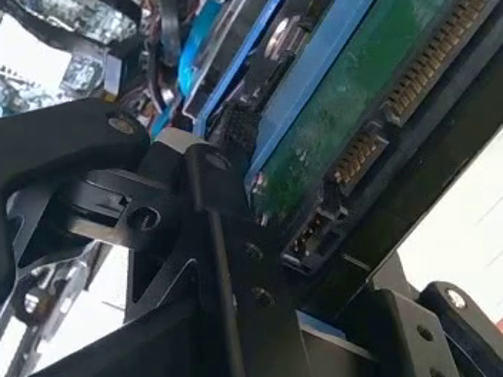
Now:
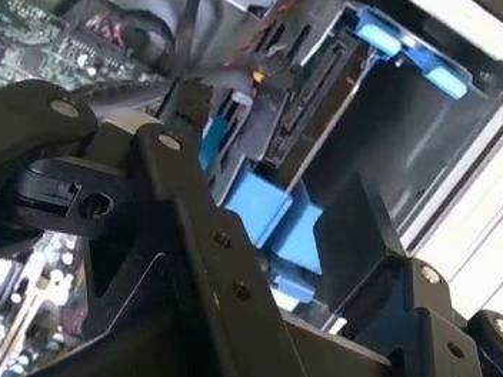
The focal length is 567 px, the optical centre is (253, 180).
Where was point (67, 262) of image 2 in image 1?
hidden
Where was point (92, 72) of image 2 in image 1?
out of view
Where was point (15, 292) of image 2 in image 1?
hidden
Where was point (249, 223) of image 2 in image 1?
hidden
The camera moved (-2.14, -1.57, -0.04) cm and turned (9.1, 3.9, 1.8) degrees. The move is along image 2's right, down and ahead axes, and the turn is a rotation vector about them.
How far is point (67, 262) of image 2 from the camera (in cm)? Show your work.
Match in image 1: hidden, so can't triangulate
Depth by eye: about 37.3 cm
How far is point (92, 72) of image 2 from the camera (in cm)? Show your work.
Match in image 1: out of view, so can't triangulate
Depth by eye: about 33.1 cm
